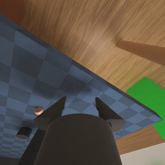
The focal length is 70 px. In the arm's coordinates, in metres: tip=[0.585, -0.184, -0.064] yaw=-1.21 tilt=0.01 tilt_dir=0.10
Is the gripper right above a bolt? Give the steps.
Bolt: pixel (39, 110)
Going straight down, the gripper lands at: (81, 92)
Offset right in the image ≈ -0.108 m
Offset up in the image ≈ -0.060 m
Image right, in the arm's axes = (cos(yaw), sin(yaw)) = (cos(-1.21), sin(-1.21)) = (0.353, -0.936)
Image up, in the arm's axes = (-sin(yaw), cos(yaw)) = (0.936, 0.353)
Move = offset right × image right + offset up × image up = -0.108 × (0.353, -0.936) + (-0.060) × (0.936, 0.353) = (-0.094, 0.080) m
New position = tip + move = (0.585, -0.184) + (-0.094, 0.080) = (0.491, -0.104) m
Distance to move = √((-0.094)² + 0.080²) = 0.123 m
Lined up (within 0.02 m)? 0.123 ≥ 0.02, so no
